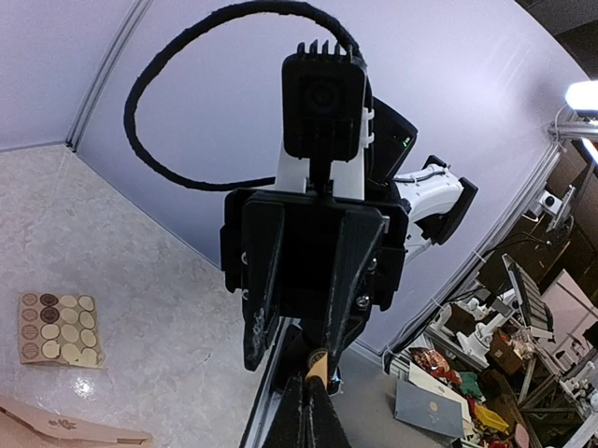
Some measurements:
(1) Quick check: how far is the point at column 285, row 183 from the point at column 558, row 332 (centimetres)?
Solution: 458.8 cm
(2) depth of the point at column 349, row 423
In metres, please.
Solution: 0.524 m
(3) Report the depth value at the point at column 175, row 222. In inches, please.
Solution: 30.8 in
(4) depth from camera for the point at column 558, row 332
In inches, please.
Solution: 122.2 in
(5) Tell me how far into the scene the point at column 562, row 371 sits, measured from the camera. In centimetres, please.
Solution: 247.4 cm
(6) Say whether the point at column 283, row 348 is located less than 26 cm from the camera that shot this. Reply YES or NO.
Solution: NO
